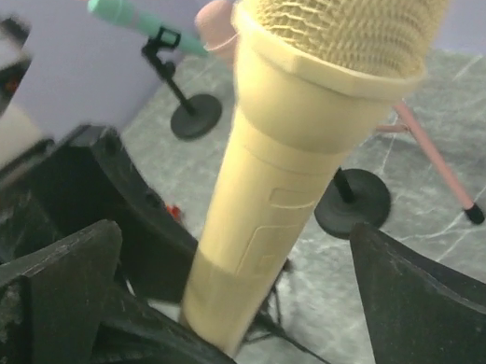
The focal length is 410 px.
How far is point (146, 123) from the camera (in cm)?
90.8
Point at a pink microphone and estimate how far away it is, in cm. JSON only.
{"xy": [213, 19], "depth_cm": 38.2}
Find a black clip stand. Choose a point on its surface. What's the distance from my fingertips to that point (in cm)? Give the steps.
Where the fingertips would meet: pixel (233, 229), depth ≈ 14.9 cm
Black clip stand: pixel (355, 203), depth ≈ 57.0 cm
Ahead = object depth − fingertip depth = 57.0 − 14.9 = 42.1 cm
Right of the fingertips ≈ 15.6 cm
Down from the fingertips ≈ 1.6 cm
Straight-line distance = √(ahead² + right² + down²) = √(42.1² + 15.6² + 1.6²) = 44.9 cm
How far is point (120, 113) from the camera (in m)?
0.957
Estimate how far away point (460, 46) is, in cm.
65.0
